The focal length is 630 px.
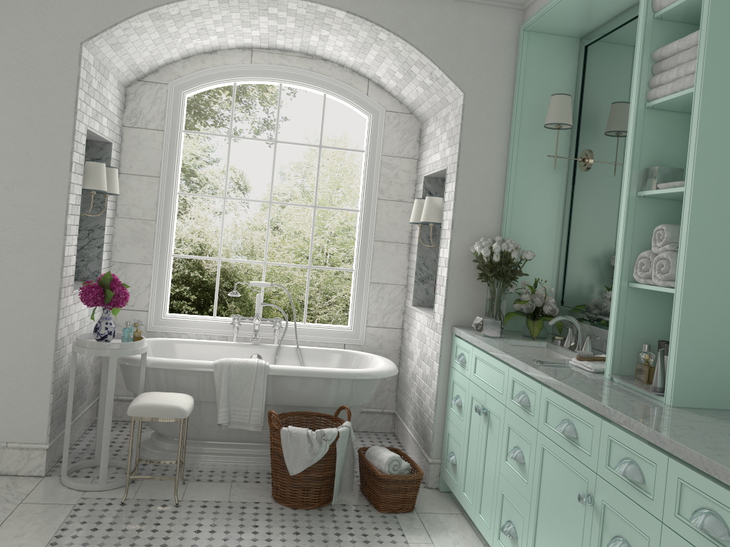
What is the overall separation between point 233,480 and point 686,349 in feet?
9.84

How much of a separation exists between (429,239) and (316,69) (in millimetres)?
1742

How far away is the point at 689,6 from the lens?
2.71 meters

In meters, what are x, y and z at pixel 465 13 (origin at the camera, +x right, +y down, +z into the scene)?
(0.69, -1.61, 4.33)

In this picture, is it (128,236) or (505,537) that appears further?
(128,236)

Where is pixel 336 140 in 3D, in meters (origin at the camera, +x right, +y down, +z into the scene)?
(-0.47, -1.77, 10.54)

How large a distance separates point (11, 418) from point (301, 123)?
7282mm

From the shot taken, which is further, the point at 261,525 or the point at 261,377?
the point at 261,377

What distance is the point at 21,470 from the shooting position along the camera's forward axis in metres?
3.98

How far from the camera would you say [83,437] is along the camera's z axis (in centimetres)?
476

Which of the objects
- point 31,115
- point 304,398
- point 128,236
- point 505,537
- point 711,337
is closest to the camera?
point 711,337

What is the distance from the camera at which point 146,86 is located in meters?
5.19

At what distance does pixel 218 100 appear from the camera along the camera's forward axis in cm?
1023

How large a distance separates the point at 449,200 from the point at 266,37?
6.55ft

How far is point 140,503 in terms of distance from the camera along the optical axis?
147 inches

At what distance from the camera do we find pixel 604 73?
13.3ft

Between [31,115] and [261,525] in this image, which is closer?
[261,525]

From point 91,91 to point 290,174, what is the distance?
6.23 metres

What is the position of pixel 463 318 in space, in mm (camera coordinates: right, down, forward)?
(681, 494, 4385)

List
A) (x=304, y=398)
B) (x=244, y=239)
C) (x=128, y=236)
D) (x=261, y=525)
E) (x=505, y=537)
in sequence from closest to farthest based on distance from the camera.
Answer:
(x=505, y=537), (x=261, y=525), (x=304, y=398), (x=128, y=236), (x=244, y=239)

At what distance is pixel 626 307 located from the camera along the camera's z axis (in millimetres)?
2888

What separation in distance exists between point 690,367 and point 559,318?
4.04ft

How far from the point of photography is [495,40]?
14.3 ft
